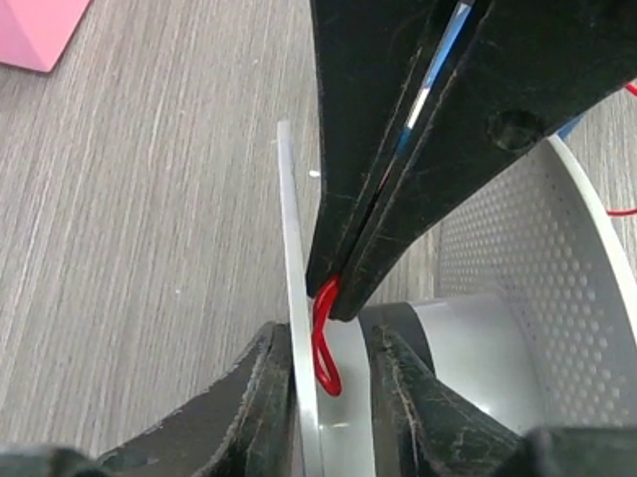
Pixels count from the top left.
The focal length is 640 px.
**Pixel (144,380) or pixel (390,315): which one is farther away from the camera? Use a full sentence.**
Depth comparison of pixel (144,380) and pixel (390,315): the farther is pixel (144,380).

**Give an estimate of the distance between pixel (390,315) and pixel (96,228). (Unit: cm) Use a full sentence.**
The Euclidean distance from pixel (390,315) to pixel (96,228) measures 20.8 cm.

**farther from camera: pixel (139,261) or pixel (500,288)? Use a full sentence.**
Of pixel (139,261) and pixel (500,288), the camera is farther from pixel (139,261).

**Estimate the camera's range to pixel (178,183). (Unit: cm) Use a full sentence.**
The distance from the camera to pixel (178,183) is 35.0 cm.

**What's the depth to pixel (232,168) in cm? Use a full sentence.**
Relative to the camera, pixel (232,168) sits at a depth of 35.4 cm.

**how far apart pixel (139,261) and pixel (144,380)
(Unit: cm) Use a full sentence.**
The distance of pixel (139,261) from pixel (144,380) is about 6.2 cm.

**depth from camera for pixel (96,228)
(Unit: cm) Use a full sentence.**
The camera sees pixel (96,228) at a depth of 34.1 cm.

